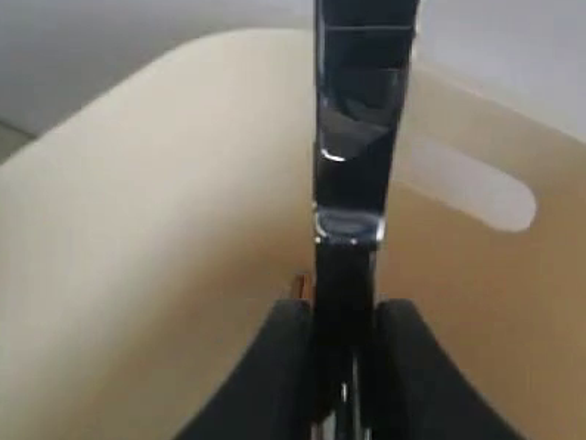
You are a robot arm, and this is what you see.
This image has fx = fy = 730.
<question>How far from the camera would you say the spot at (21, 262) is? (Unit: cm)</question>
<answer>Estimated at 20.8 cm.</answer>
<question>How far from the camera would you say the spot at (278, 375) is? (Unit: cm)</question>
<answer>Estimated at 9.3 cm.</answer>
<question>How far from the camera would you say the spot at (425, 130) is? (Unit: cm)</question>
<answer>Estimated at 25.0 cm.</answer>
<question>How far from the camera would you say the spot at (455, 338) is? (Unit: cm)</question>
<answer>Estimated at 30.1 cm.</answer>
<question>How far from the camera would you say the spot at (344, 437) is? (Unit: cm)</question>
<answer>Estimated at 11.0 cm.</answer>
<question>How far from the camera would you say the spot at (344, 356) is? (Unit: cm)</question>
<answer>Estimated at 10.6 cm.</answer>
